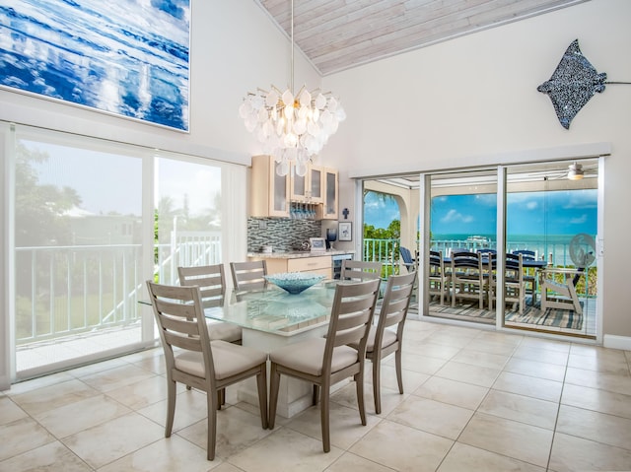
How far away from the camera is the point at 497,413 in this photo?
250cm

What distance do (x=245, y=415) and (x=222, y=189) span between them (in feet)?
9.31

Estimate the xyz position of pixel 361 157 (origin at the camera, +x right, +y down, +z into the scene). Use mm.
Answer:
(682, -1173, 5633)

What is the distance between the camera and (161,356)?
3.65 meters

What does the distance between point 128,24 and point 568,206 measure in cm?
496

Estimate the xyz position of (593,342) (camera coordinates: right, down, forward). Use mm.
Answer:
(2956, 1134, 4035)

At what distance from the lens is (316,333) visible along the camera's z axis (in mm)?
2818

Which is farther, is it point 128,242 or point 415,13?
point 415,13

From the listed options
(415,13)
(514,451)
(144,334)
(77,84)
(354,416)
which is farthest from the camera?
(415,13)

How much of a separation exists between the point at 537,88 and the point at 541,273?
7.08 ft

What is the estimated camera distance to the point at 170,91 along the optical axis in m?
3.92

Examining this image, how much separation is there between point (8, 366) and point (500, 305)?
4.88 metres

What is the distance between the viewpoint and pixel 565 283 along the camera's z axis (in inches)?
175

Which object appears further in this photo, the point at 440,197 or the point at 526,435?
the point at 440,197

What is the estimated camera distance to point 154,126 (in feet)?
12.5

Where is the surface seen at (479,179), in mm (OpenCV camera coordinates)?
(2097, -718, 4840)

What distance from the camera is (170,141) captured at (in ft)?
12.7

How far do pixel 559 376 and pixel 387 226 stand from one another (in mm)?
2978

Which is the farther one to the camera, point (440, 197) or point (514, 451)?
point (440, 197)

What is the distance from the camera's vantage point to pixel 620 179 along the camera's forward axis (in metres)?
3.87

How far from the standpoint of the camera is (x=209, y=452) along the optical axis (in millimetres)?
1961

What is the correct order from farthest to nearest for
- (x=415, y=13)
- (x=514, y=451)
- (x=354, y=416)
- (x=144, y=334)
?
(x=415, y=13) → (x=144, y=334) → (x=354, y=416) → (x=514, y=451)

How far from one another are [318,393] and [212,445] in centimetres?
87
